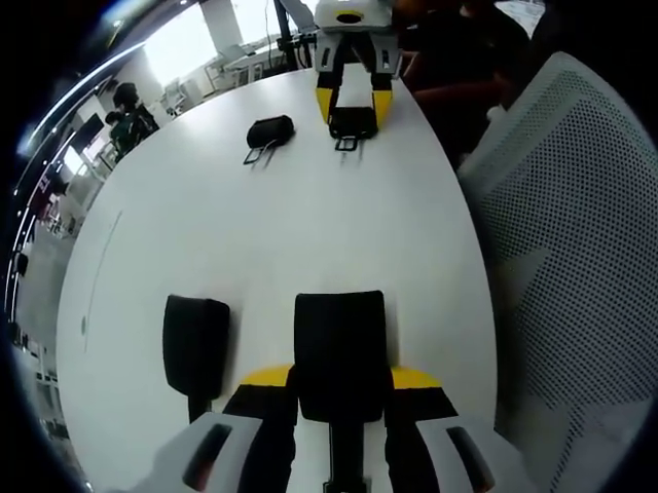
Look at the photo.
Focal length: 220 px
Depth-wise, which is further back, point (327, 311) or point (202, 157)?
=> Looks like point (202, 157).
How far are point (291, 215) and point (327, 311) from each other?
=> Looks like 0.103 metres.
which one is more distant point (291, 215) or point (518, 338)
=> Point (291, 215) is further away.
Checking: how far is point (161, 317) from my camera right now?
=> About 0.156 metres.
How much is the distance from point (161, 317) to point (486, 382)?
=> I'd say 0.281 metres.
